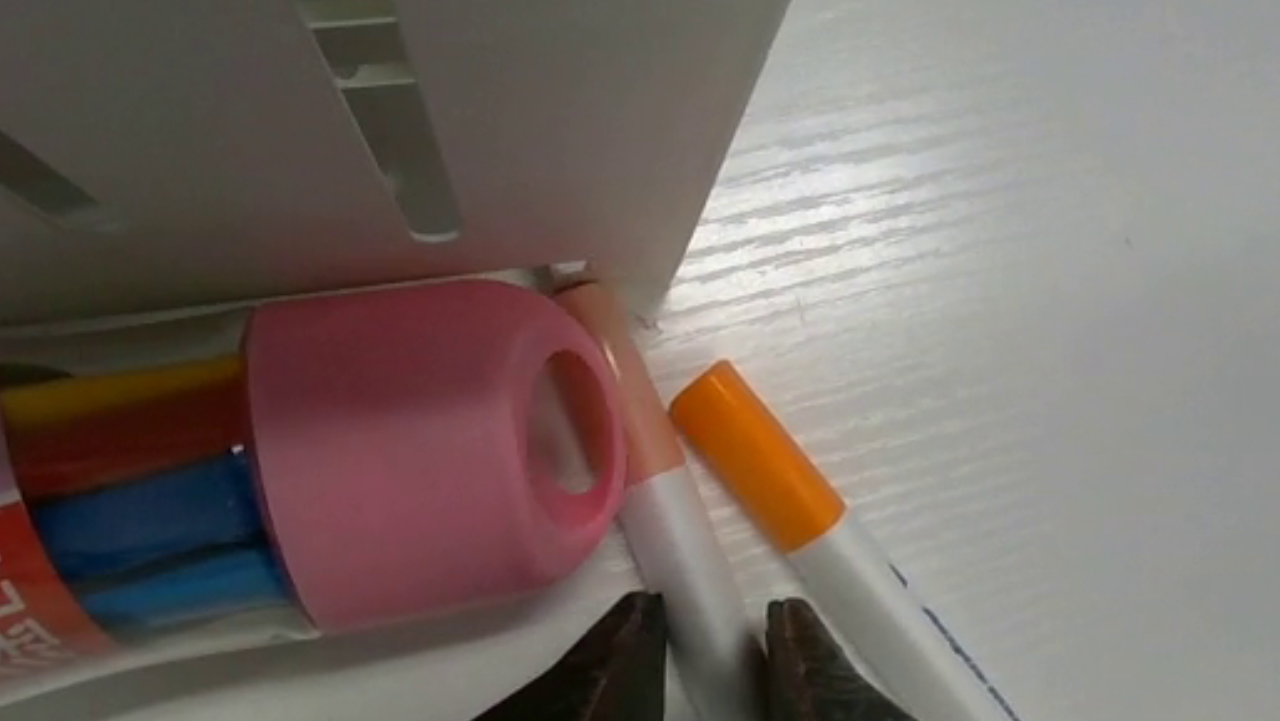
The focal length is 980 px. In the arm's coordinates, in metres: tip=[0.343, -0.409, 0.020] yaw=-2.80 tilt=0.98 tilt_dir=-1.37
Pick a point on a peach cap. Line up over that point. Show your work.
Peach cap: at (647, 426)
Spot straight below the gripper: (714, 614)
Offset right in the image ≈ -0.010 m
Offset up in the image ≈ 0.029 m
Image right, in the arm's axes = (cos(yaw), sin(yaw)) = (cos(-2.80), sin(-2.80)) = (-0.942, -0.335)
Image up, in the arm's axes = (-sin(yaw), cos(yaw)) = (0.335, -0.942)
Move = offset right × image right + offset up × image up = -0.010 × (-0.942, -0.335) + 0.029 × (0.335, -0.942) = (0.019, -0.024) m
Goal = tip + move = (0.343, -0.409) + (0.019, -0.024) = (0.362, -0.433) m
Distance to move = √(0.019² + (-0.024)²) = 0.031 m
Lined up already (within 0.02 m)? 0.031 ≥ 0.02, so no
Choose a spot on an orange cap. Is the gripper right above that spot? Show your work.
Orange cap: at (809, 525)
Spot straight below the gripper: (714, 614)
Offset right in the image ≈ 0.015 m
Offset up in the image ≈ 0.014 m
Image right, in the arm's axes = (cos(yaw), sin(yaw)) = (cos(-2.80), sin(-2.80)) = (-0.942, -0.335)
Image up, in the arm's axes = (-sin(yaw), cos(yaw)) = (0.335, -0.942)
Move = offset right × image right + offset up × image up = 0.015 × (-0.942, -0.335) + 0.014 × (0.335, -0.942) = (-0.009, -0.018) m
Goal = tip + move = (0.343, -0.409) + (-0.009, -0.018) = (0.334, -0.427) m
Distance to move = √((-0.009)² + (-0.018)²) = 0.02012 m
Lined up (within 0.02 m)? 0.02012 ≥ 0.02, so no
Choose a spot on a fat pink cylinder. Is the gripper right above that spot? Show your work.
Fat pink cylinder: at (423, 458)
Spot straight below the gripper: (714, 614)
Offset right in the image ≈ -0.038 m
Offset up in the image ≈ 0.019 m
Image right, in the arm's axes = (cos(yaw), sin(yaw)) = (cos(-2.80), sin(-2.80)) = (-0.942, -0.335)
Image up, in the arm's axes = (-sin(yaw), cos(yaw)) = (0.335, -0.942)
Move = offset right × image right + offset up × image up = -0.038 × (-0.942, -0.335) + 0.019 × (0.335, -0.942) = (0.042, -0.005) m
Goal = tip + move = (0.343, -0.409) + (0.042, -0.005) = (0.385, -0.414) m
Distance to move = √(0.042² + (-0.005)²) = 0.042 m
Lined up (within 0.02 m)? 0.042 ≥ 0.02, so no
